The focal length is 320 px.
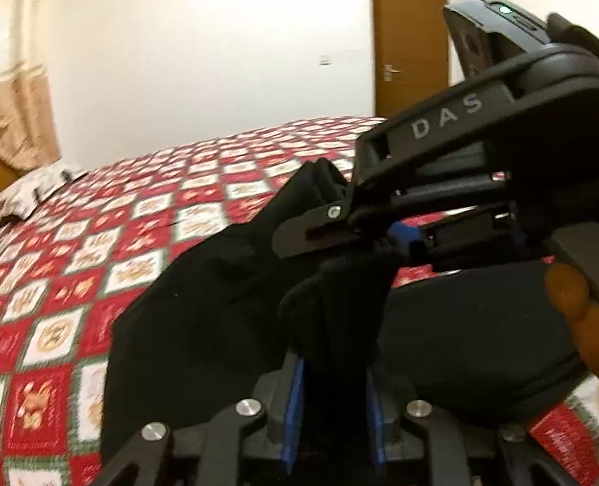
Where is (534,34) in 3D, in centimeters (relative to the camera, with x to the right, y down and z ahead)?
(7.8, -7.7, 6.8)

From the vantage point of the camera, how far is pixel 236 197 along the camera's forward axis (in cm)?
57.8

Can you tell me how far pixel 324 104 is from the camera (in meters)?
2.35

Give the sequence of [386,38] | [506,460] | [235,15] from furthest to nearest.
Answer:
1. [386,38]
2. [235,15]
3. [506,460]

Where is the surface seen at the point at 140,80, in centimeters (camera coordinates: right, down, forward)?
(-108.4, -109.3, 169.9)

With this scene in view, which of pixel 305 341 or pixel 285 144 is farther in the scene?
pixel 285 144

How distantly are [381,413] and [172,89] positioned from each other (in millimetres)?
2251

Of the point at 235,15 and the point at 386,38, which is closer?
the point at 235,15

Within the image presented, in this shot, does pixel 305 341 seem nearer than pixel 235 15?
Yes

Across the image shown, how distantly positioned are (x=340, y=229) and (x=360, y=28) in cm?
276.1

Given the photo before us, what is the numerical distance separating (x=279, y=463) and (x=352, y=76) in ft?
8.95

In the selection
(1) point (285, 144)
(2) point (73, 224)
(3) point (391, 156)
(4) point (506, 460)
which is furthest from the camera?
(1) point (285, 144)

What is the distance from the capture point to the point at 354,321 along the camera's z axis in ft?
0.32

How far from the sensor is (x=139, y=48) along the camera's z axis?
5.258ft

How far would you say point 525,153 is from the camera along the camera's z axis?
2.45 inches

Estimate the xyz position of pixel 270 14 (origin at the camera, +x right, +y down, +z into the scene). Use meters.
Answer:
(-0.267, -1.712, 1.880)

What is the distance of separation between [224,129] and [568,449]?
2.30 m

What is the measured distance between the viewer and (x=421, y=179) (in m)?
0.09

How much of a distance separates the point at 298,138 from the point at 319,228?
1050 millimetres

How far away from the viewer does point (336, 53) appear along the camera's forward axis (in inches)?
86.66

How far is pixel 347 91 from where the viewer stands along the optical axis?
2373 millimetres

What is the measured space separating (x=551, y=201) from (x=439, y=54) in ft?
10.43

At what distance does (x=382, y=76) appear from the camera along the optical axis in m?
2.37
